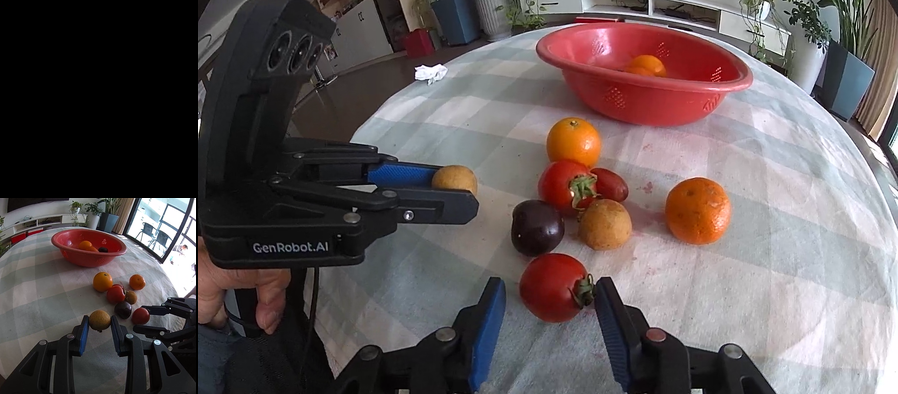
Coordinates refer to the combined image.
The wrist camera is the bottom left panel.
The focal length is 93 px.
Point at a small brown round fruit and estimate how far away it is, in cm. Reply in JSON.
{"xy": [100, 322], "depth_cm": 10.6}
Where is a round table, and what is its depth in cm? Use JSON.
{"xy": [31, 294], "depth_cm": 13.8}
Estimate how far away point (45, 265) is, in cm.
19.1
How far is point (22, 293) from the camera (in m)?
0.133
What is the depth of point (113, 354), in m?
0.115
